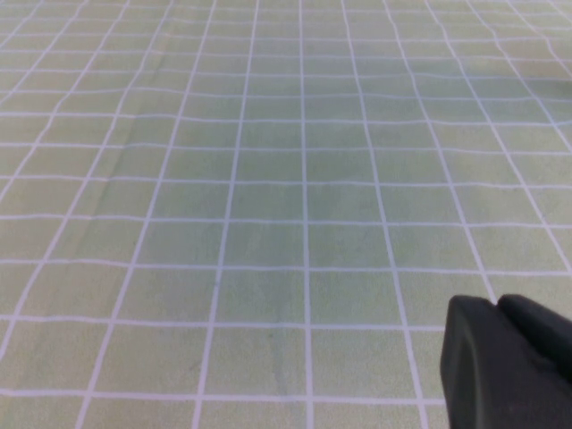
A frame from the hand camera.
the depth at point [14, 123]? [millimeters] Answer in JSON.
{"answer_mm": 434}
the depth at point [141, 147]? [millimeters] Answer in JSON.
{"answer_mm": 401}
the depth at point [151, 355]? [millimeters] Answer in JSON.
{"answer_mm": 264}
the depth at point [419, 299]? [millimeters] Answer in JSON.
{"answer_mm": 278}
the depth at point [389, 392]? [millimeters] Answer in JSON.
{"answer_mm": 240}
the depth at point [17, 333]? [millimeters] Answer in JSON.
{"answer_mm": 282}
